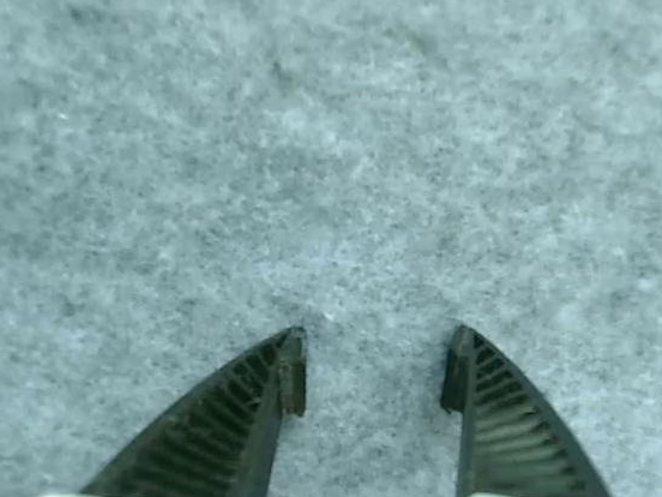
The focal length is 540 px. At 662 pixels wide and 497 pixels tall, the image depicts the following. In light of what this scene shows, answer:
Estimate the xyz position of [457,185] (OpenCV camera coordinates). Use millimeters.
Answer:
(28, -14, 117)

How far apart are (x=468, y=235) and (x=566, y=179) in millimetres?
25

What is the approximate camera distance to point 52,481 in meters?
0.117

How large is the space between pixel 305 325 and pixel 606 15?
0.308ft

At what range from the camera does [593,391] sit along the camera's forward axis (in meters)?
0.125

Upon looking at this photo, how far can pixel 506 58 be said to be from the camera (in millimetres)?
115

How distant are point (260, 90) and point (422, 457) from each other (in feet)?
0.290

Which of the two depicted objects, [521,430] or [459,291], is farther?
[459,291]

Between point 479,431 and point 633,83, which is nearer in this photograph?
point 479,431

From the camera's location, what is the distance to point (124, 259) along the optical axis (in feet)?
0.370

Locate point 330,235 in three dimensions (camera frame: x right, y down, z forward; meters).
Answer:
(0.000, -0.003, 0.116)

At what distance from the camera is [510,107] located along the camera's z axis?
0.116 m

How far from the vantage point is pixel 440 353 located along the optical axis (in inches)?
4.77

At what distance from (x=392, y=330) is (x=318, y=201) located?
0.109ft

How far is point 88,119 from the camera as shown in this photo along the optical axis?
109mm

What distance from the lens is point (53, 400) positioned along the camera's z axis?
0.378ft

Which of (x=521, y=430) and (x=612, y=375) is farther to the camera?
(x=612, y=375)

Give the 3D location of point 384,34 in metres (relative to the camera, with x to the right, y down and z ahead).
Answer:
(0.011, -0.044, 0.112)

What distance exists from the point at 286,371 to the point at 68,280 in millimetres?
49

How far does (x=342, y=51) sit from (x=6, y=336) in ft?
0.297

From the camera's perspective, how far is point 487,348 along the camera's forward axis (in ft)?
0.363
